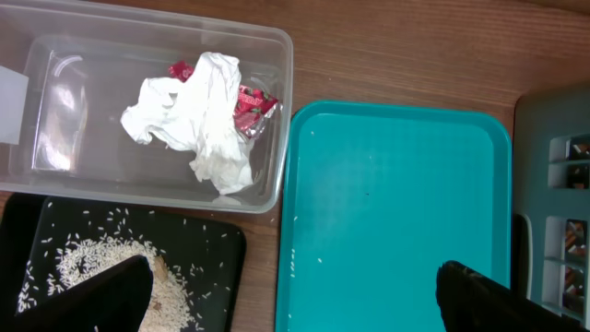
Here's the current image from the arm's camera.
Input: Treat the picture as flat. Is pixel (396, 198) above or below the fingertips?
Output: Pixel (396, 198) appears above the fingertips in the picture.
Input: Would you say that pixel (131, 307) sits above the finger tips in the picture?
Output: No.
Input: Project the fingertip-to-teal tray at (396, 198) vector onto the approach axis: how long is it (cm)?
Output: 27.0 cm more.
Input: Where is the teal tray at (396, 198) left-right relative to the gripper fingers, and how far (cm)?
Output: 13.5 cm right or so.
